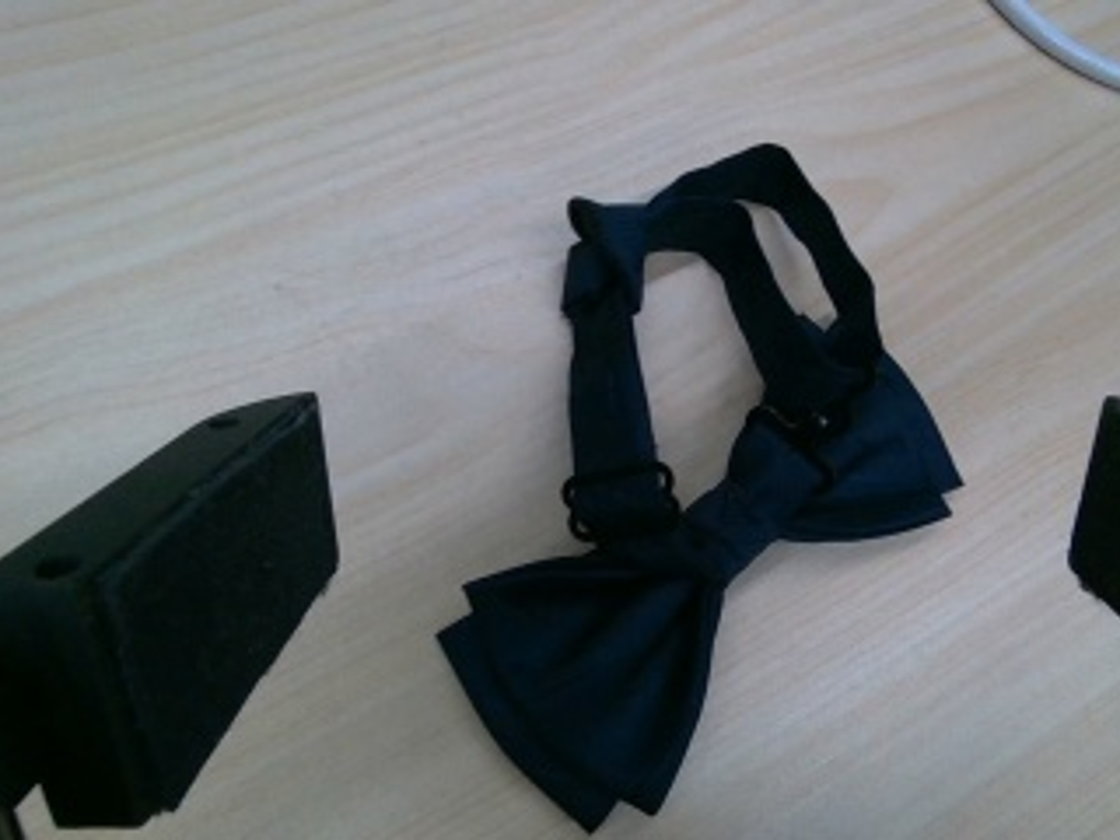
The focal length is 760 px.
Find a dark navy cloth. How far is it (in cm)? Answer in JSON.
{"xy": [582, 642], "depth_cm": 15.6}
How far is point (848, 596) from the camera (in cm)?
17.1
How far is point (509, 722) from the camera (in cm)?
15.1
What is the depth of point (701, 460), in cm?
17.2
